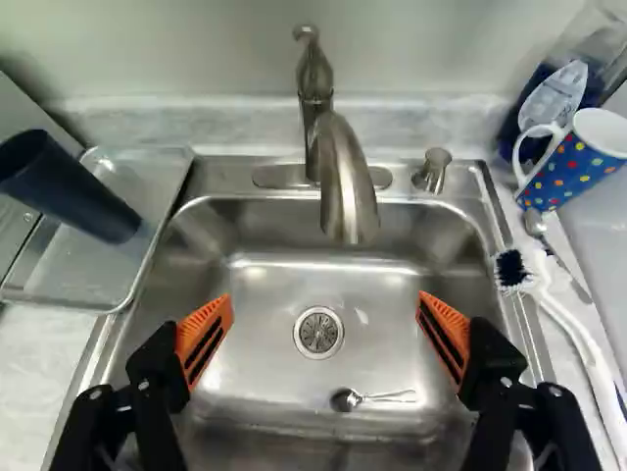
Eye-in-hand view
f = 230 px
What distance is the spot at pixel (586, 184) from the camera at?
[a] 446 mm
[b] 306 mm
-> b
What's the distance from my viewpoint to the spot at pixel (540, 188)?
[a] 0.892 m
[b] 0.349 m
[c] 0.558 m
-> b
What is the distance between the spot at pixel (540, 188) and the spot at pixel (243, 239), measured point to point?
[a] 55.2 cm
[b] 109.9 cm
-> a
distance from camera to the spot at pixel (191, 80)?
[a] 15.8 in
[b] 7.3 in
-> a
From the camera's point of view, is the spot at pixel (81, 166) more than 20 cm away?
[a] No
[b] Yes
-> b
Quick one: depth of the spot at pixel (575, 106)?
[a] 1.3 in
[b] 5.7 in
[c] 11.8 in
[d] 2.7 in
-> c
